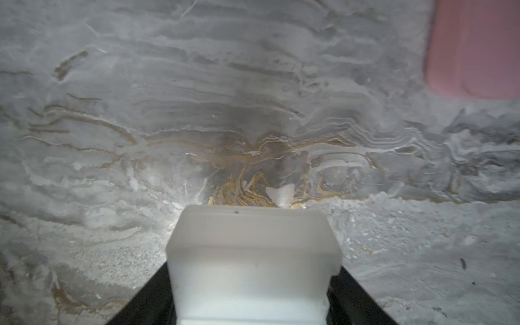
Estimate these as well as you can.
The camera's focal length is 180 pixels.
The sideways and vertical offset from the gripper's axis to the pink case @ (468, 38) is 0.131 m to the right and 0.100 m up.
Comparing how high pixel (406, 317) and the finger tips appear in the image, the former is lower.
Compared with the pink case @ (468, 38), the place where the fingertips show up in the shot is lower.
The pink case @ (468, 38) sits 0.178 m from the gripper's fingertips.
